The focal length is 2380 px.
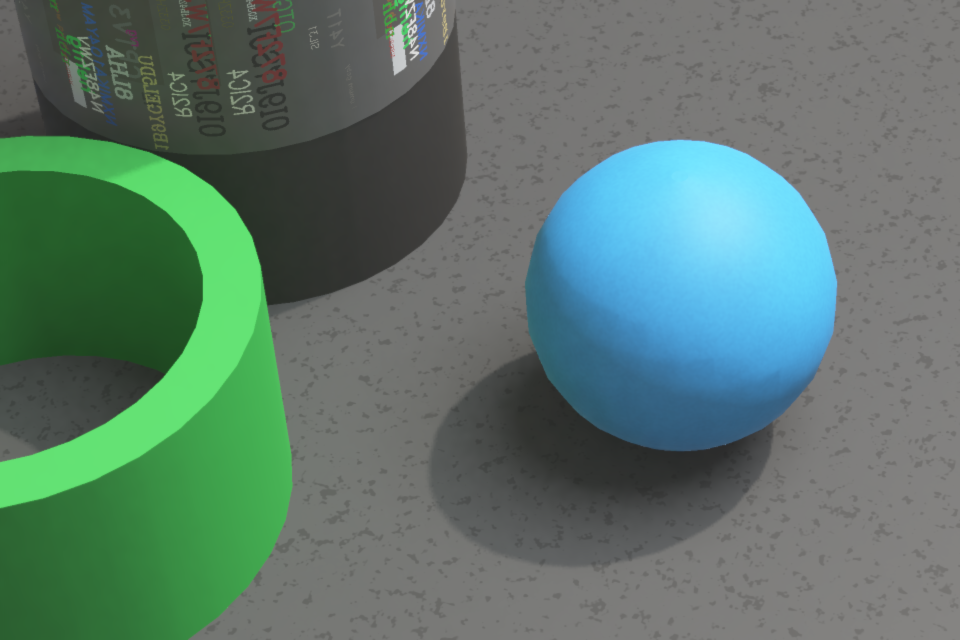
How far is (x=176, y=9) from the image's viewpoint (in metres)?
0.432

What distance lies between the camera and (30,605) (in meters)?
0.397

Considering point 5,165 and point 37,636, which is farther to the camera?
point 5,165

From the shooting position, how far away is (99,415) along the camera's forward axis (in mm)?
463

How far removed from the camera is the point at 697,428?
42.0 centimetres

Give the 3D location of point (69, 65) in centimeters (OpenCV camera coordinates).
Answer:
(-7.8, -4.9, 45.4)

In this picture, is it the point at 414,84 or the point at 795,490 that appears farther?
the point at 414,84

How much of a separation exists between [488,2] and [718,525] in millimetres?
171

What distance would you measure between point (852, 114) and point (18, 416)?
0.190 metres

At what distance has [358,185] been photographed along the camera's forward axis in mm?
470

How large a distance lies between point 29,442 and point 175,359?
0.106 ft

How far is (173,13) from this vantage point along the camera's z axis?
0.433 m

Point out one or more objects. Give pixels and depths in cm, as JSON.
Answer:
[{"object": "ball", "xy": [680, 295], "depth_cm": 40.7}]

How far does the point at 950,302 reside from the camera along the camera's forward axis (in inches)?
18.56

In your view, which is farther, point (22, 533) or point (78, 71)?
point (78, 71)

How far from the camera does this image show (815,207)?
495mm

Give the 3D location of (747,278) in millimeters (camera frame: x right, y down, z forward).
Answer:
(46, -7, 409)

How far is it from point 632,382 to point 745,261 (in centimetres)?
2.9
